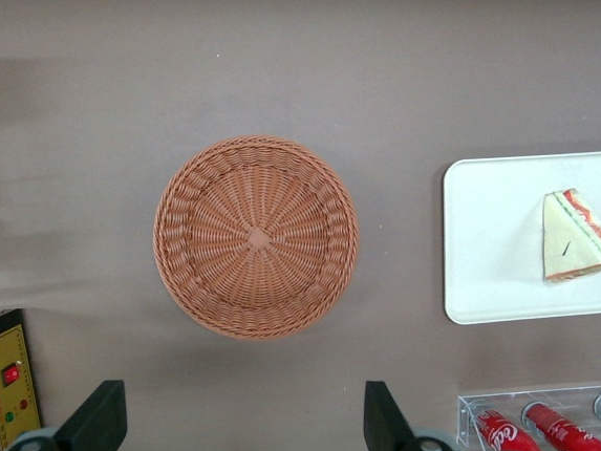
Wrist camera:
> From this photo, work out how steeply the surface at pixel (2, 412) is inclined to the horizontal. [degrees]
About 89°
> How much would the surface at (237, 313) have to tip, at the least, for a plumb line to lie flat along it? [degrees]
About 34°
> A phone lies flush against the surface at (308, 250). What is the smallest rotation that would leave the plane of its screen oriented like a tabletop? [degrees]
About 3°
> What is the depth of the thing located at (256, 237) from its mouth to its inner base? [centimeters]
About 5 cm
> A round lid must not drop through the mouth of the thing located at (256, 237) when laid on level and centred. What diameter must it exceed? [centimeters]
About 27 cm
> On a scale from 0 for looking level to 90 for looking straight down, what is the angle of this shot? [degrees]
About 83°
